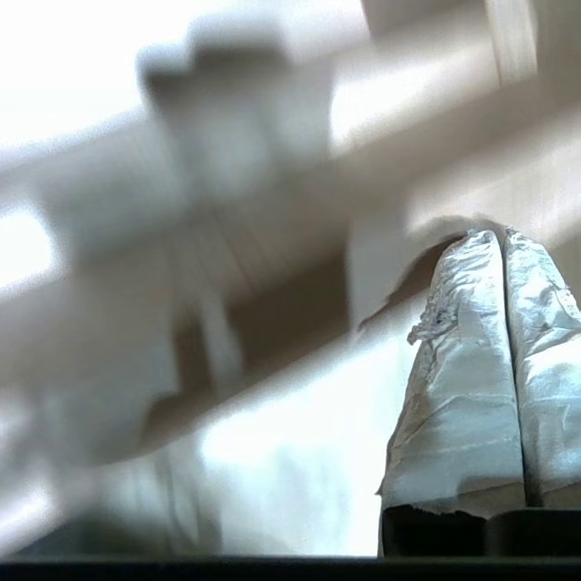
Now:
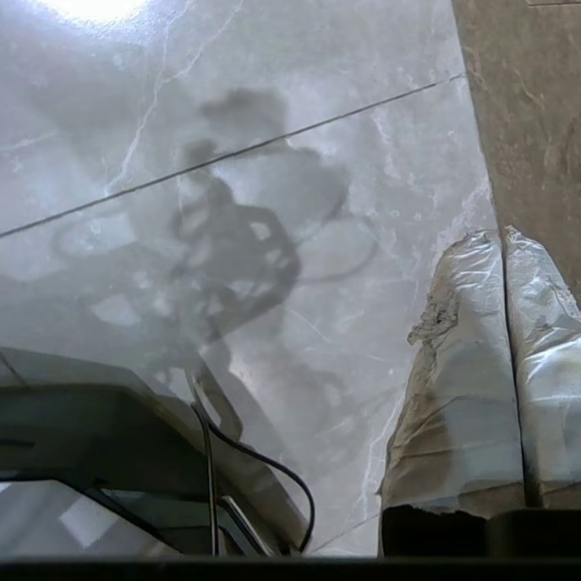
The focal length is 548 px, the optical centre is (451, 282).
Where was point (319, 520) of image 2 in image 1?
out of view
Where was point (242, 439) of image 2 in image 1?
[218, 549]
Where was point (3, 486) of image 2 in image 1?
out of view
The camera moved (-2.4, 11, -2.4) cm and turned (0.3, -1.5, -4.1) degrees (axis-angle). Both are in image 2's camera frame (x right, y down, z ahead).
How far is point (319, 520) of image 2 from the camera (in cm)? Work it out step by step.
Match in image 1: out of view, so can't triangulate
Depth: about 79.2 cm
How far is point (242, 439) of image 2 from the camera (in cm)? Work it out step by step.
Match in image 1: (218, 549)
Lens distortion: small
With the camera's turn undone = (218, 549) rotated by (-0.3, 1.5, 4.1) degrees = (216, 533)
Disparity in y = 533 - 439 = 94 px
Pixels from centre = 533 - 282 = 251 px
Depth = (focal length * move down - pixels from centre * move ahead) / disparity = (548 * 11 - 251 * (-2.4)) / 94 = (6028 - (-602.4)) / 94 = 6630.4 / 94 = 70.5 cm
